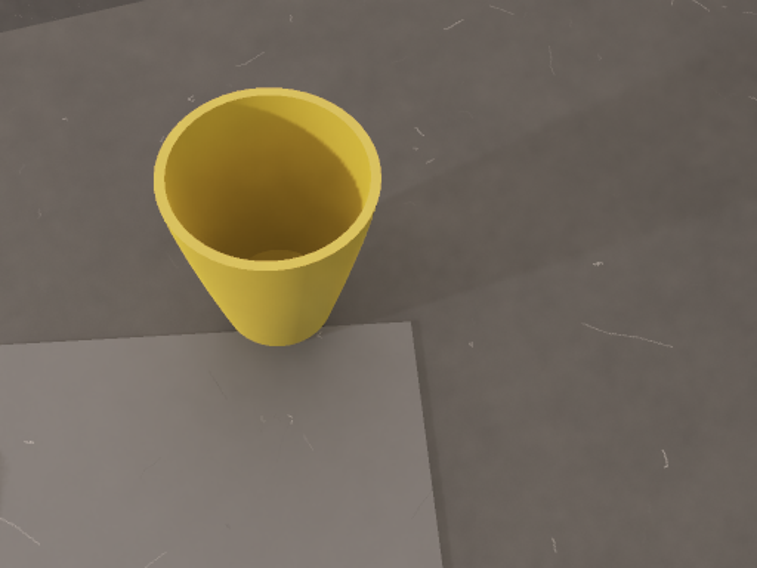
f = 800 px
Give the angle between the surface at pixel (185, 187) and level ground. approximately 82°
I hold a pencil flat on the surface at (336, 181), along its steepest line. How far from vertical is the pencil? approximately 9°
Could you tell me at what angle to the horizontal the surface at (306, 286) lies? approximately 82°
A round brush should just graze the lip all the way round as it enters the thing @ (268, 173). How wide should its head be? approximately 3.2 inches
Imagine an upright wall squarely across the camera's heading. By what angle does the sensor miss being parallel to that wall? approximately 61°
